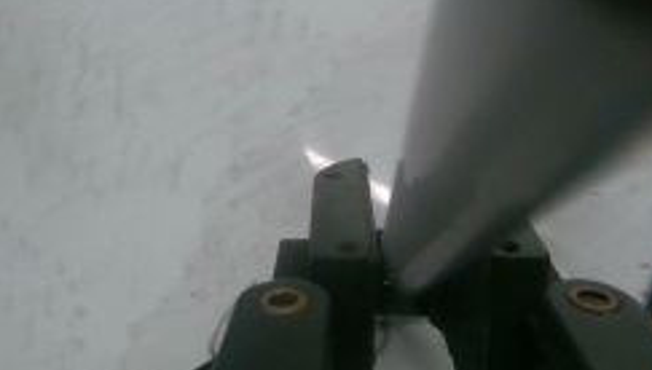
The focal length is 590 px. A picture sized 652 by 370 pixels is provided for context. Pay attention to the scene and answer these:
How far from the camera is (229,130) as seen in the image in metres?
0.156

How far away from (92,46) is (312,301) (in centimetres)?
15.0

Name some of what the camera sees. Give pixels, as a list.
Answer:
- pen [535, 57]

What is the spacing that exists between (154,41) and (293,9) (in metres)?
0.048

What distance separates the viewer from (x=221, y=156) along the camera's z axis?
0.506 feet

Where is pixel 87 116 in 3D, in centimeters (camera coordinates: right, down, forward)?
(-7.3, -2.1, 18.1)

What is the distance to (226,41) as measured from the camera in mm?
165

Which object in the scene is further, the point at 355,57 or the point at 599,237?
the point at 355,57

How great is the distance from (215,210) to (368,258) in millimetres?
80

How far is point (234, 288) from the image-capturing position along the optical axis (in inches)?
5.55

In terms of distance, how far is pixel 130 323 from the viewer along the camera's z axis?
0.151 m

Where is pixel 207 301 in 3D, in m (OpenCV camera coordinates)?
(-0.028, 0.028, 0.143)

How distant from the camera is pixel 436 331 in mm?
96

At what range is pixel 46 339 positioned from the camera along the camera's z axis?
0.162m

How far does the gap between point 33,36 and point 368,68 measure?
0.427 feet

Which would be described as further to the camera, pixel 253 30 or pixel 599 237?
pixel 253 30

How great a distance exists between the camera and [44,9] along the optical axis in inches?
8.12

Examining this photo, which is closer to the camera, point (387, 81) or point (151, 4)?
point (387, 81)
